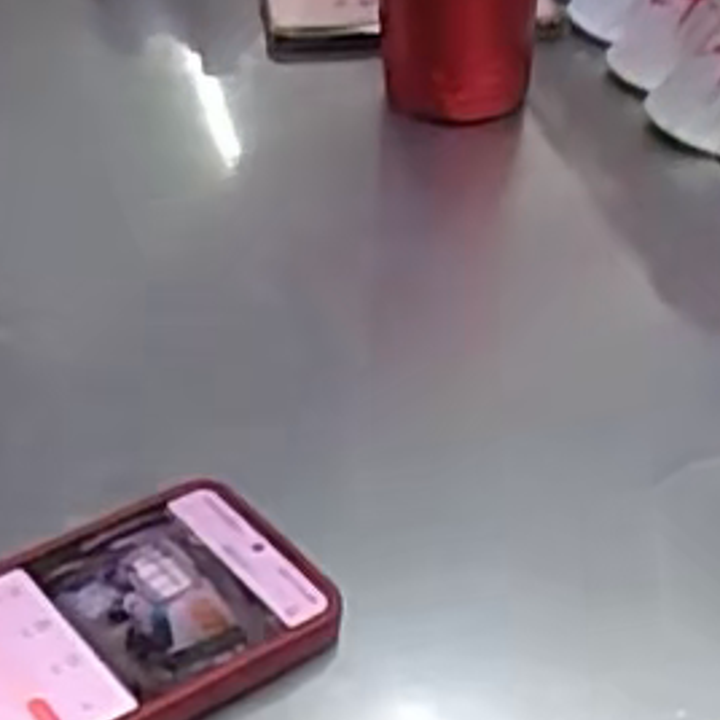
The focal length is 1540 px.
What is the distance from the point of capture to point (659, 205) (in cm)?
77.6

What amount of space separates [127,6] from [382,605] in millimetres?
480

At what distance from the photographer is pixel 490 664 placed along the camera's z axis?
115.1cm

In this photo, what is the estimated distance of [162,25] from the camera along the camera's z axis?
0.983 metres

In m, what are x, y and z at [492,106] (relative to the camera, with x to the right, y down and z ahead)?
(0.070, -0.133, 0.813)

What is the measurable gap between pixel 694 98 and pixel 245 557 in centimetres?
39.4

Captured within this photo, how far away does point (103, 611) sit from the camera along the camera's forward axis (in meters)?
0.465

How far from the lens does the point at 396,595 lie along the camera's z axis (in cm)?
117.0

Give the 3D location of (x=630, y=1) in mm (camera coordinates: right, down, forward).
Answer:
(146, -194, 841)

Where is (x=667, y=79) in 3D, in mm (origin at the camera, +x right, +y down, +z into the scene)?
(156, -142, 786)

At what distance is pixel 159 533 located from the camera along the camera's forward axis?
495mm

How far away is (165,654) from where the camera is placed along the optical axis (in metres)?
0.451

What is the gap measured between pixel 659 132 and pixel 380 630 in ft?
1.742

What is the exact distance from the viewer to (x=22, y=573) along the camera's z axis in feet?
1.546

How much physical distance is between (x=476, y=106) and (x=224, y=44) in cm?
28.9

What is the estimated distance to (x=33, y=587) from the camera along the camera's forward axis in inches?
18.49
